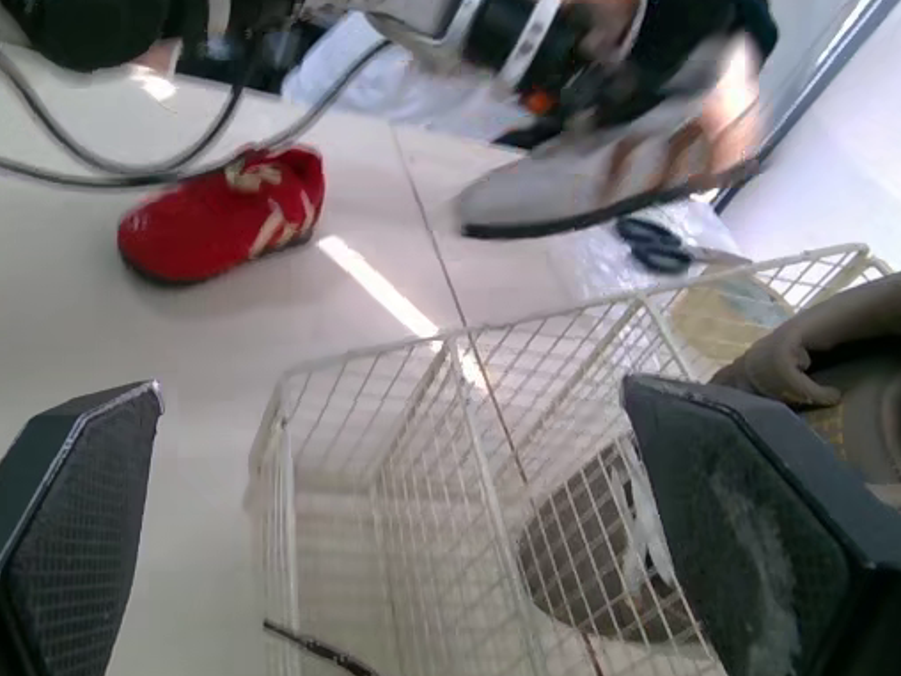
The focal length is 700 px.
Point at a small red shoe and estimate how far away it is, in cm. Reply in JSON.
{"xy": [224, 220], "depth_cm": 45.7}
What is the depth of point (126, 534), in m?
0.088
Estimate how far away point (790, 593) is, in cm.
6.5
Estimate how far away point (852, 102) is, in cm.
89.9
